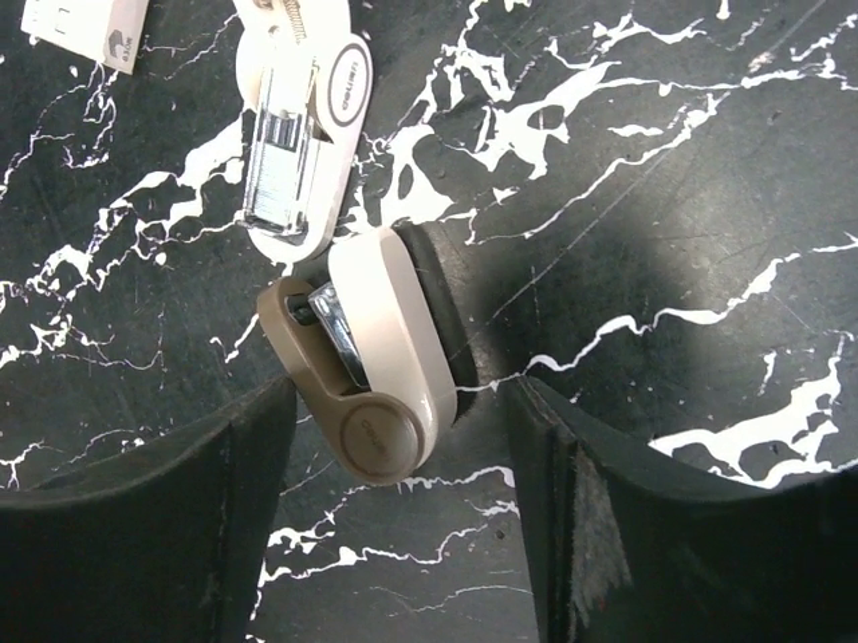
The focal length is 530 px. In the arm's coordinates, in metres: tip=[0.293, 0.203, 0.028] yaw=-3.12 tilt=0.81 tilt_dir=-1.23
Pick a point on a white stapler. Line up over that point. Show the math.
White stapler: pixel (355, 342)
Going straight down, the gripper lands at: (401, 385)
Gap right in the image ≈ -0.009 m
Gap up in the image ≈ 0.013 m
Image right, in the arm's axes = (cos(yaw), sin(yaw)) = (cos(-3.12), sin(-3.12)) = (-1.000, -0.022)
Image up, in the arm's axes = (-sin(yaw), cos(yaw)) = (0.022, -1.000)
Move = gap right * image right + gap up * image up = -0.009 * (-1.000, -0.022) + 0.013 * (0.022, -1.000) = (0.009, -0.013) m
New position = tip + move = (0.293, 0.203) + (0.009, -0.013) = (0.302, 0.190) m
Distance to move = sqrt(0.009^2 + (-0.013)^2) = 0.016 m
Lined up before moving (within 0.02 m)? 0.016 < 0.02, so yes
